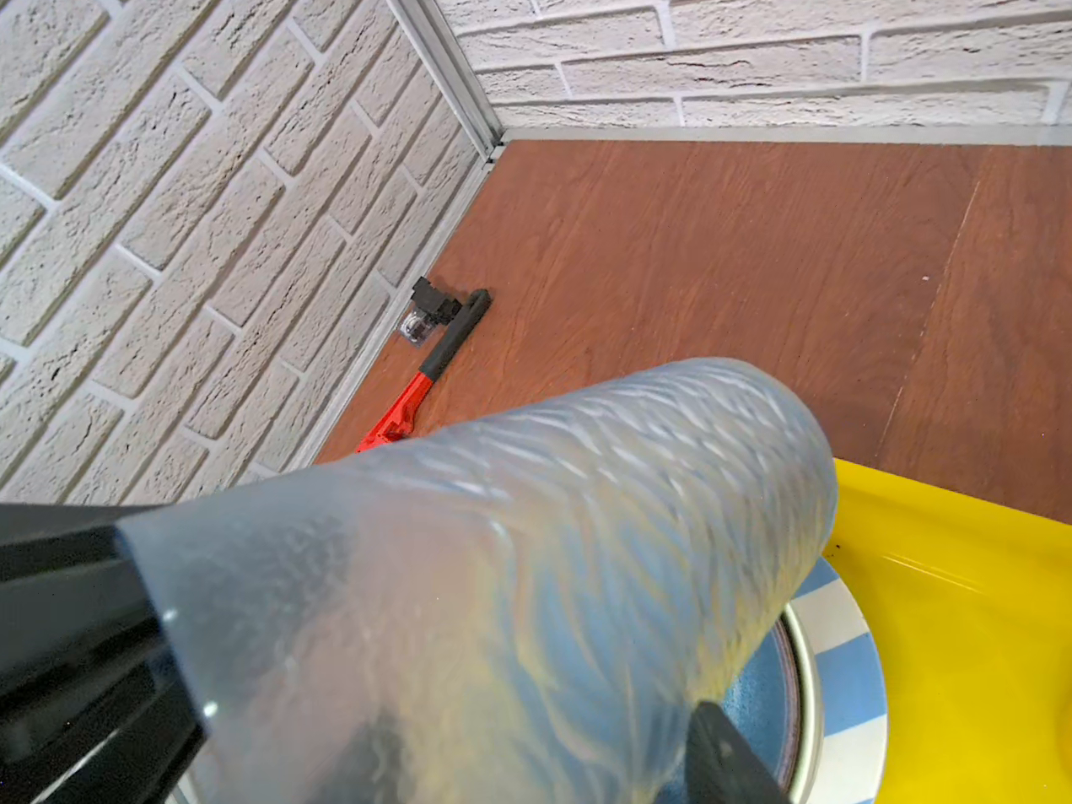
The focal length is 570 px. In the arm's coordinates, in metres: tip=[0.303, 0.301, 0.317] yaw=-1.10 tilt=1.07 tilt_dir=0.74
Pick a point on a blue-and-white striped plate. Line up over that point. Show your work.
Blue-and-white striped plate: pixel (848, 774)
Spot straight below the gripper: (770, 765)
Offset right in the picture ≈ 0.042 m
Offset up in the picture ≈ -0.004 m
Picture right, in the arm's axes = (cos(yaw), sin(yaw)) = (cos(-1.10), sin(-1.10)) = (0.454, -0.891)
Picture up, in the arm's axes = (-sin(yaw), cos(yaw)) = (0.891, 0.454)
Move = offset right × picture right + offset up × picture up = 0.042 × (0.454, -0.891) + (-0.004) × (0.891, 0.454) = (0.016, -0.039) m
Target = tip + move = (0.303, 0.301) + (0.016, -0.039) = (0.319, 0.262) m
Length of the move = √(0.016² + (-0.039)²) = 0.042 m
Lined up already (within 0.02 m)? 0.042 ≥ 0.02, so no
